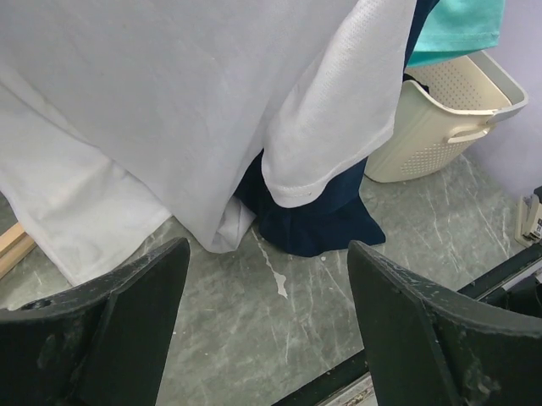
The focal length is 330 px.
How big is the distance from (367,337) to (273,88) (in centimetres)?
14.9

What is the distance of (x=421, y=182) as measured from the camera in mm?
665

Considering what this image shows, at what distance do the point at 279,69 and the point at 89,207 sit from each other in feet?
1.082

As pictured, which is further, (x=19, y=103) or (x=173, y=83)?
(x=19, y=103)

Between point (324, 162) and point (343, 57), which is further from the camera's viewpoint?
point (324, 162)

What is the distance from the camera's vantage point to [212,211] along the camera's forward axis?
0.335m

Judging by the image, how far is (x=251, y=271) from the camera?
456mm

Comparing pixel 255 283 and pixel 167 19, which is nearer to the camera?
pixel 167 19

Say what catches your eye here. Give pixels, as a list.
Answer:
- navy hem (318,220)

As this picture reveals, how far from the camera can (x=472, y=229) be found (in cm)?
63.3

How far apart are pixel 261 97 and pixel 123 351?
0.164 metres

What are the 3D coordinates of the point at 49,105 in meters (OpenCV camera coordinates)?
(-0.244, -0.111, 0.363)

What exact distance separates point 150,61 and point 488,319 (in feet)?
0.833

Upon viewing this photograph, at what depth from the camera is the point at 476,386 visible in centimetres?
6.4

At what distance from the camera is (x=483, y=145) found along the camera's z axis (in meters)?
0.792

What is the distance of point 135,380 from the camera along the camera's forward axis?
0.328ft

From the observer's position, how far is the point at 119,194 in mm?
445

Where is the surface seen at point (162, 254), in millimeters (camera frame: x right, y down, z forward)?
(-42, 19, 128)
